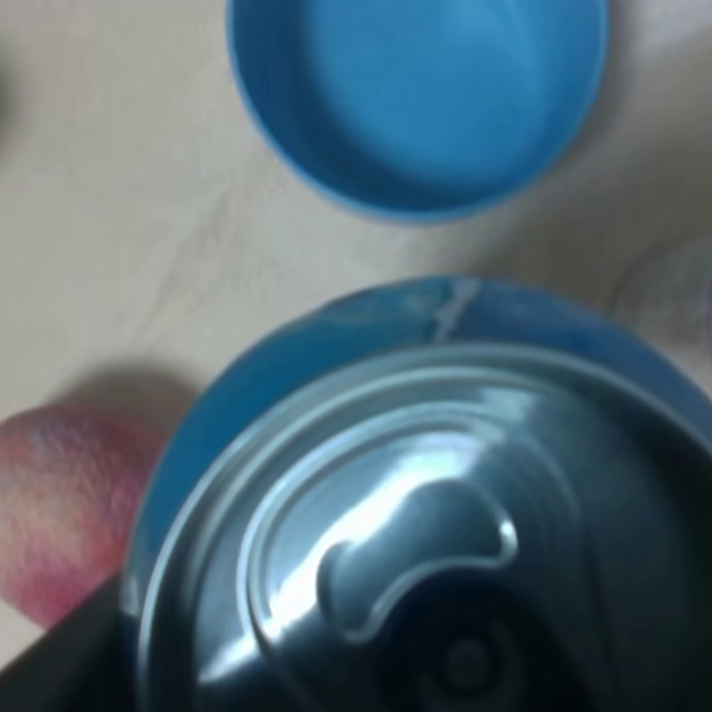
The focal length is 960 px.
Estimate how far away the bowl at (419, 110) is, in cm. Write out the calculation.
Physical span ≈ 10.6 cm
Edges: (251, 111), (587, 111)
Apparent span = 587 - 251 = 336 px
Distance = focal length × physical span / apparent span = 960 × 10.6 / 336 = 30.3 cm
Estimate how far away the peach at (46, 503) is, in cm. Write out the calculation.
Physical span ≈ 6.0 cm
Edges: (12, 603), (79, 408)
Apparent span = √((79 - 12)² + (603 - 408)²) = 206 px
Distance = focal length × physical span / apparent span = 960 × 6.0 / 206 = 28.0 cm
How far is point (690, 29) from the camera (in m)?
0.349
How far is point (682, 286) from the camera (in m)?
0.265
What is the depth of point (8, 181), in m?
0.343
